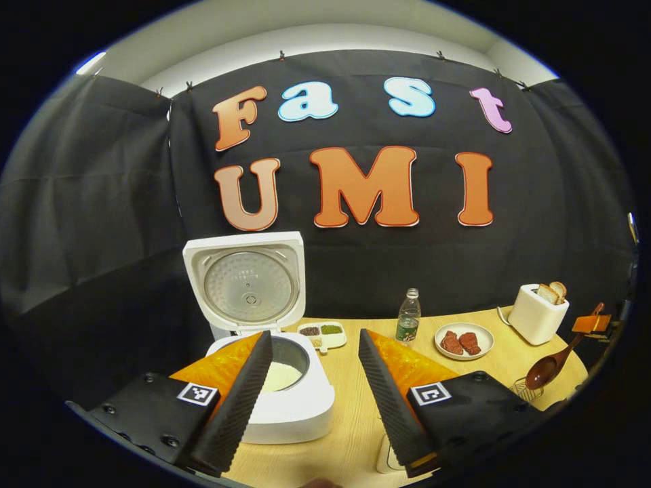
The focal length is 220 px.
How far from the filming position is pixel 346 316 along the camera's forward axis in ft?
2.637

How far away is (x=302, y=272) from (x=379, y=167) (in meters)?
0.471

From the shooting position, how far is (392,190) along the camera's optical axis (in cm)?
66.0

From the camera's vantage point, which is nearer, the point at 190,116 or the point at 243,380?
the point at 243,380

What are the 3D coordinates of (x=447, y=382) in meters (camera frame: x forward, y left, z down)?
(0.062, -0.053, 0.065)

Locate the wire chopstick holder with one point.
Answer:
(525,391)

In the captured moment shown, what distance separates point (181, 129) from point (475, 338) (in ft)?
5.384

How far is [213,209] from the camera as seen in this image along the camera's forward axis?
3.038 ft

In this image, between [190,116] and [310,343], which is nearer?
[310,343]

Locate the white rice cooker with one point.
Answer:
(292, 407)

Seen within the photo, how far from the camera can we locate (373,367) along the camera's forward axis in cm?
10.2

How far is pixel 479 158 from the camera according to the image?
1.728 ft

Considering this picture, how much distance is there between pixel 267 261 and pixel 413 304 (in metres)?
0.373

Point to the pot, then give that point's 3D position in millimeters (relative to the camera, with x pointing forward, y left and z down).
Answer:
[283, 375], at (428, 97, 364)

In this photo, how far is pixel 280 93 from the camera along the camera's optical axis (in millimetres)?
687

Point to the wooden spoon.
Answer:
[546,369]

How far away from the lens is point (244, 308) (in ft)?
1.461

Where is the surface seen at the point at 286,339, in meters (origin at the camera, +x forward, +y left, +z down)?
(0.451, 0.088, 0.252)

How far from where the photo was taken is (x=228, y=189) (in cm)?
85.6

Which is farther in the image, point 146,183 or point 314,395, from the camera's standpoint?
point 146,183

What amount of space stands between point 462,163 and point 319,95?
58.5cm
